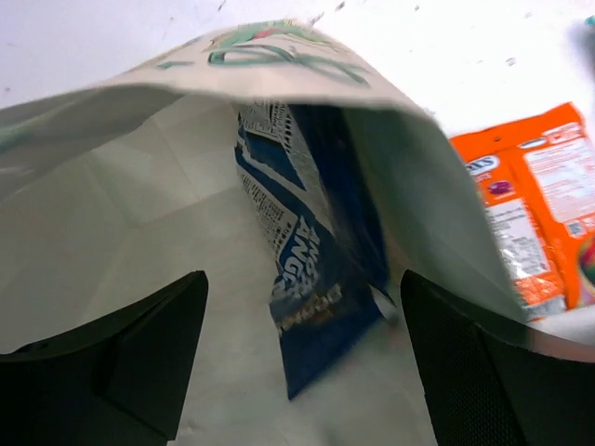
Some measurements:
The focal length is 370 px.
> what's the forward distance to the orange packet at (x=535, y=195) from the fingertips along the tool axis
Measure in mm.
125
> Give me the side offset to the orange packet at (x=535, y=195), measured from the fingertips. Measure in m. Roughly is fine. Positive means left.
-0.19
